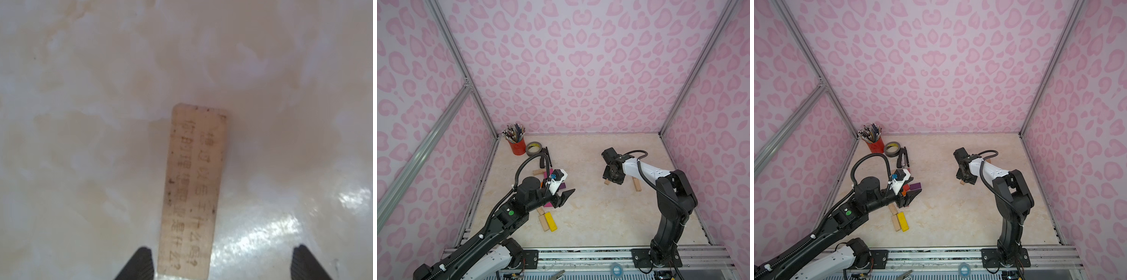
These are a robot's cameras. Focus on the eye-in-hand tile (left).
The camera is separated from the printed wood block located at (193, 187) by 0.12 meters.
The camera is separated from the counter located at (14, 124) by 0.14 meters.
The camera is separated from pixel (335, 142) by 0.11 meters.
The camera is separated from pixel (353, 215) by 0.12 meters.
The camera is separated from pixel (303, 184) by 0.12 meters.
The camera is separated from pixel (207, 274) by 0.13 meters.
